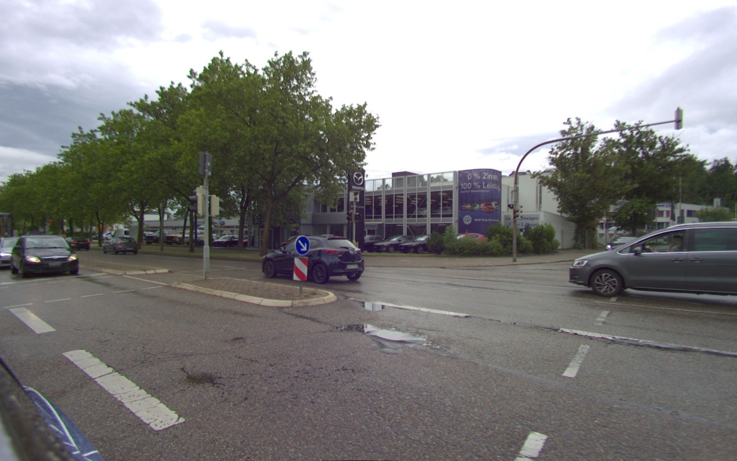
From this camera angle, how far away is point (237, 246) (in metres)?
37.2

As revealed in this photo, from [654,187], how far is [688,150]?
6506mm

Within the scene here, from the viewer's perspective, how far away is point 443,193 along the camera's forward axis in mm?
35585

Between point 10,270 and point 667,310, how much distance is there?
2167cm

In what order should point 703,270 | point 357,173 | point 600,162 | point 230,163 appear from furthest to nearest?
1. point 600,162
2. point 357,173
3. point 230,163
4. point 703,270

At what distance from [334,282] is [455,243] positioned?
43.8 ft

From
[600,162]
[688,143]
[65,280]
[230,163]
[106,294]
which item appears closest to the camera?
[106,294]

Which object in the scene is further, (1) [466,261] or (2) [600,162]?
(2) [600,162]

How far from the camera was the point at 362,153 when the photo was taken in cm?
2527

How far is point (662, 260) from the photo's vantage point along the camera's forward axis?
28.1ft

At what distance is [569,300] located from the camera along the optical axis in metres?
8.72

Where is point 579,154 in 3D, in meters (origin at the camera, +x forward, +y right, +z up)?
(33.38, 18.93, 6.31)

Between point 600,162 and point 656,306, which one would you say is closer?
point 656,306

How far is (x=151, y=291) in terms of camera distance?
10.1 meters

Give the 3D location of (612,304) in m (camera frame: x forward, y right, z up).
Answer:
(8.03, 5.24, -1.53)

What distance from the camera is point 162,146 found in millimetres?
28362

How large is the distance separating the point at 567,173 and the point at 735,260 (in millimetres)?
28412

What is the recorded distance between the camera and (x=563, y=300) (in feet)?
28.9

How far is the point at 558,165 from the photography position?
113 ft

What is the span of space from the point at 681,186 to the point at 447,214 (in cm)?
2739

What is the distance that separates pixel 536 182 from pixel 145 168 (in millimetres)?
37860

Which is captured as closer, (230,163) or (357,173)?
(230,163)

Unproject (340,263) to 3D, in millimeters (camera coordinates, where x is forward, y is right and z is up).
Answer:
(11060, -646, -967)
